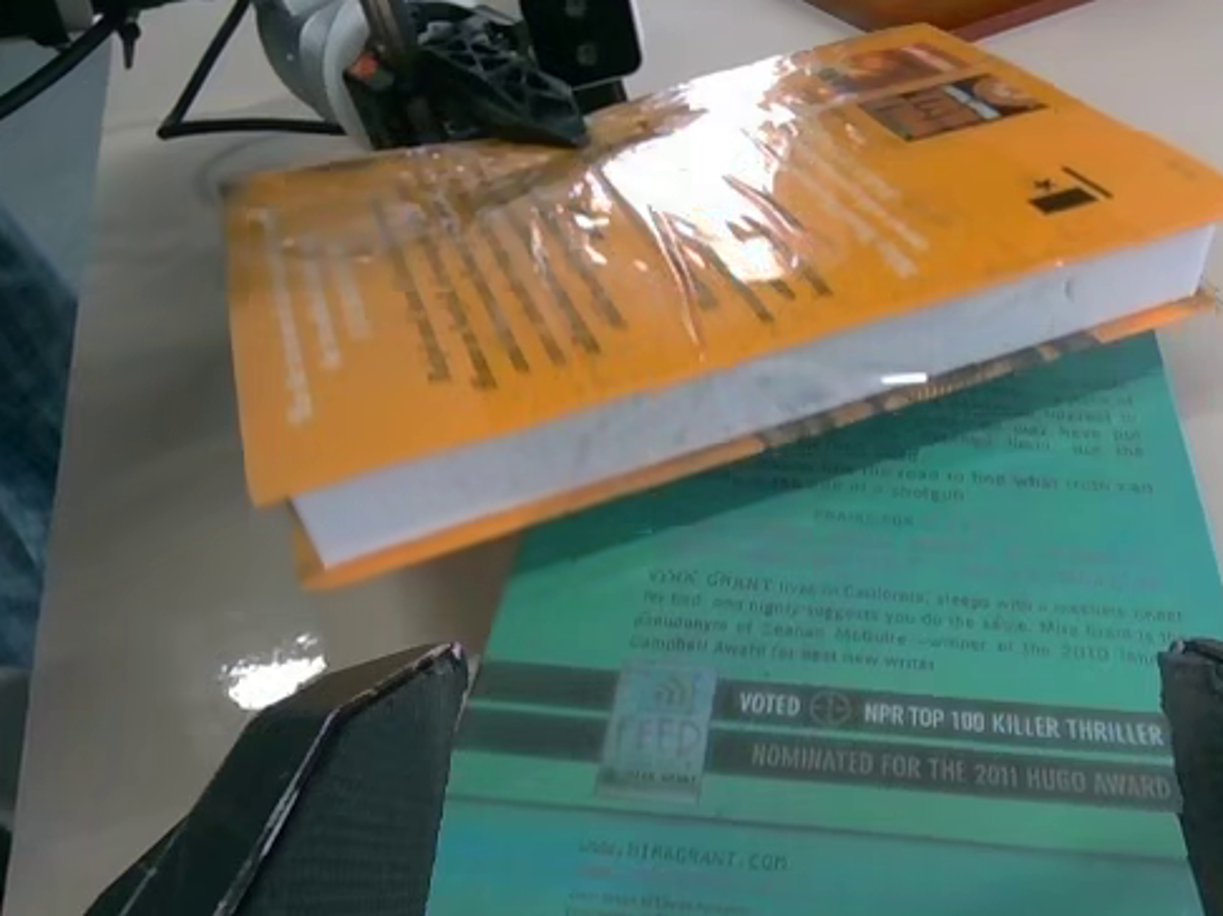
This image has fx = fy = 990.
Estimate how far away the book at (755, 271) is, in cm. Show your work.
Real span: about 24.0 cm
Edges: (240, 391), (1204, 168)
Span in pixels = sqrt((1204 - 240)^2 + (391 - 168)^2) = 989 px
Depth = focal length * real span / span in pixels = 990 * 24.0 / 989 = 24.0 cm
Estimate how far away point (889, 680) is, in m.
0.204
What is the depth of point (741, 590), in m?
0.222
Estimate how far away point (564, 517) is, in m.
0.239
